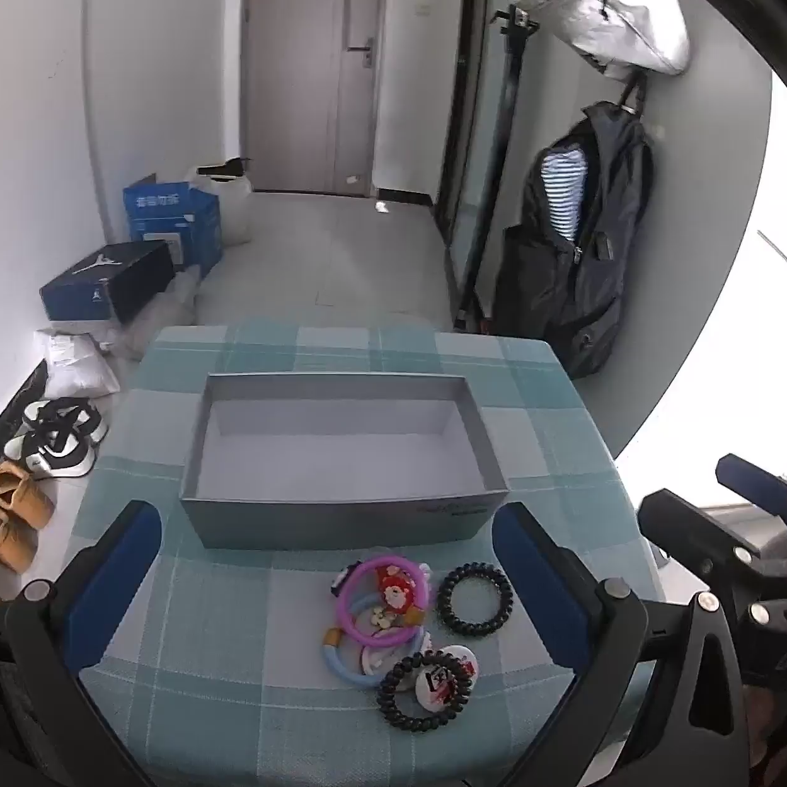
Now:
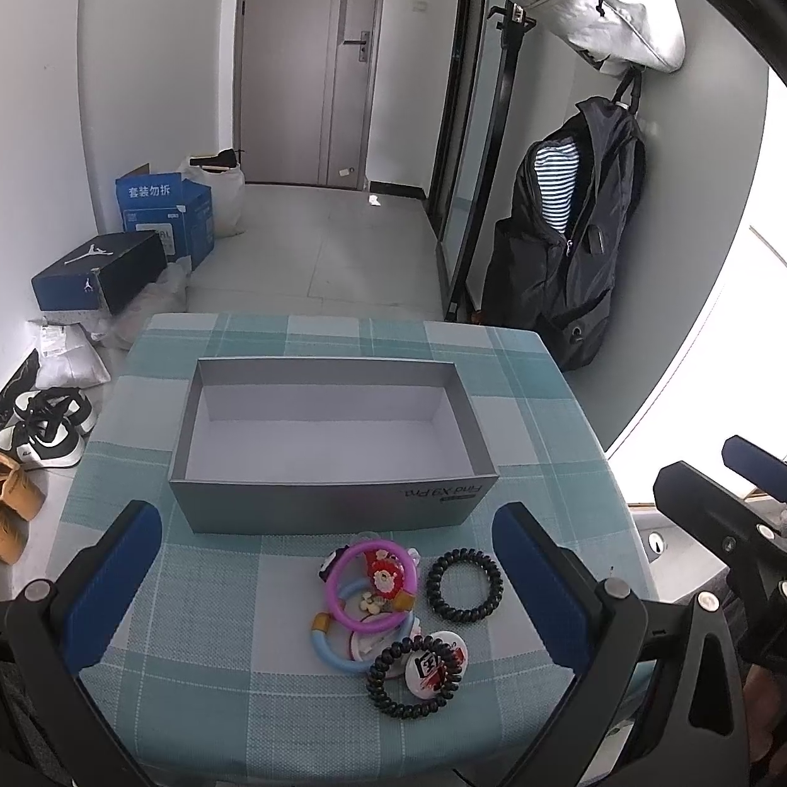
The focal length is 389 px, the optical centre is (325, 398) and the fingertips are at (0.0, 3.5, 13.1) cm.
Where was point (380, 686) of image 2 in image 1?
[390, 700]
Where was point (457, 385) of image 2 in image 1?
[468, 398]
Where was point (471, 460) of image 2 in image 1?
[482, 474]
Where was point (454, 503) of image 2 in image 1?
[465, 518]
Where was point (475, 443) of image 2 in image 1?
[486, 456]
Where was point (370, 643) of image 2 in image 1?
[380, 657]
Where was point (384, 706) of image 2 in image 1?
[394, 718]
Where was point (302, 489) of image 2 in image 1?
[315, 507]
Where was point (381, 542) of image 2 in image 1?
[393, 558]
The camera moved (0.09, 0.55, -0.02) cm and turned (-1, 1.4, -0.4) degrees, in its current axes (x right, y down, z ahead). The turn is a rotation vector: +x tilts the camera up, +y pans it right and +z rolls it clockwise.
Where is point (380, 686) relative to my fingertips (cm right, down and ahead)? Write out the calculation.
Match in image 1: (390, 700)
Lens distortion: too large to triangulate
Depth ≈ 16.1 cm
Right of the camera ≈ 2.8 cm
Down from the camera ≈ 15.1 cm
From the fingertips = (right, down, depth) - fingertips = (2.8, 15.1, 16.1) - (0.0, 3.5, 13.1) = (2.8, 11.6, 3.0) cm
Between the fingers? no
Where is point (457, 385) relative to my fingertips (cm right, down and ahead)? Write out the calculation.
Match in image 1: (468, 398)
Lens distortion: small
Without the rotation = (468, 398) rotated by (1, -1.4, 0.4) degrees = (457, 392)
Parallax in y = 392 - 385 = 7 px, too small to triangulate
Depth ≈ 25.6 cm
Right of the camera ≈ 9.0 cm
Down from the camera ≈ -0.9 cm
From the fingertips = (right, down, depth) - fingertips = (9.0, -0.9, 25.6) - (0.0, 3.5, 13.1) = (9.0, -4.4, 12.5) cm
Between the fingers? no
